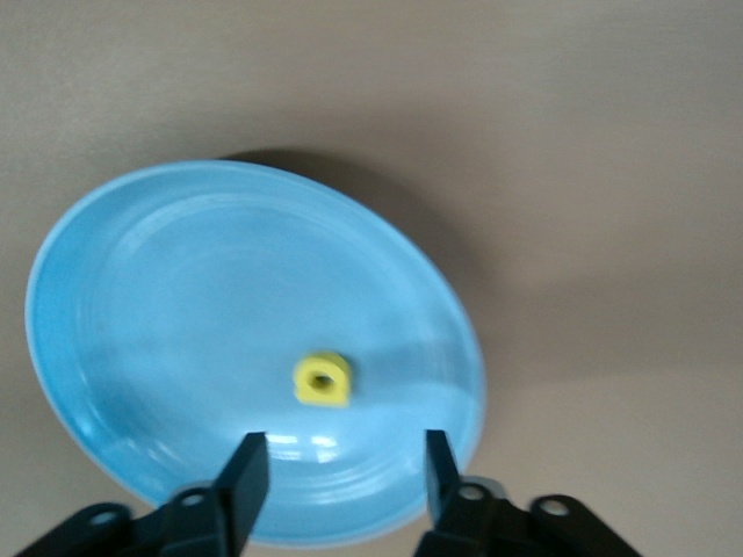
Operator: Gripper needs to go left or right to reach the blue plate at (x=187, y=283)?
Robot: Left.
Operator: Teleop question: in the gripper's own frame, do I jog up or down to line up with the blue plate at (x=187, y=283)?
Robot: Up.
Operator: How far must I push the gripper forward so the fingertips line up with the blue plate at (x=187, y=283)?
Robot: 0.039 m.
